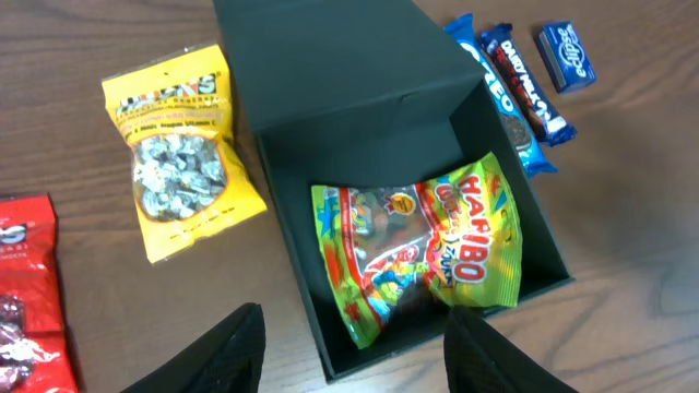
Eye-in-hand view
- grip width for the yellow packet near (168, 98): 81 mm.
- camera range to the box near (363, 88): 276 mm.
- camera range to the yellow packet near (168, 98): 295 mm.
